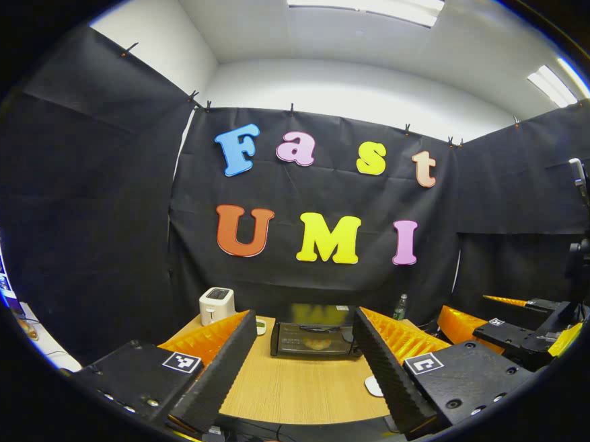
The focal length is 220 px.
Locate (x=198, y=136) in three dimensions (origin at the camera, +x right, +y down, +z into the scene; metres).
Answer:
(-0.580, -0.562, 1.094)

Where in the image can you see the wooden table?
[299,390]

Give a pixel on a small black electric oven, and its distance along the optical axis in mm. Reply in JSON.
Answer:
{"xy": [313, 340], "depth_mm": 619}

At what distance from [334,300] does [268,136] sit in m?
1.102

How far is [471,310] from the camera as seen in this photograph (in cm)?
81.7

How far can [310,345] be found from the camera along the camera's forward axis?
617mm

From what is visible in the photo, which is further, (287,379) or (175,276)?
(175,276)

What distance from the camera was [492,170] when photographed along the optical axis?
0.863 meters

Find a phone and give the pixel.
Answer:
(578,173)

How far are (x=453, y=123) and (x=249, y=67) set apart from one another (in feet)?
5.634

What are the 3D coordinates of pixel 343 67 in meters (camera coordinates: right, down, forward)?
(0.366, -1.447, 1.308)

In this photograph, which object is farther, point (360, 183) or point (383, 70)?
point (383, 70)

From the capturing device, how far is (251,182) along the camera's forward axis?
1129 millimetres

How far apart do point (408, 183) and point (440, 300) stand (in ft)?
2.783

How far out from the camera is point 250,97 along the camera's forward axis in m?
1.249

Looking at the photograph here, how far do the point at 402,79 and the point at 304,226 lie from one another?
1.678 metres

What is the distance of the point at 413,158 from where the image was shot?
1125 millimetres

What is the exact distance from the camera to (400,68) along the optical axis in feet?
4.351

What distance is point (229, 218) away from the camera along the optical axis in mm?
1094
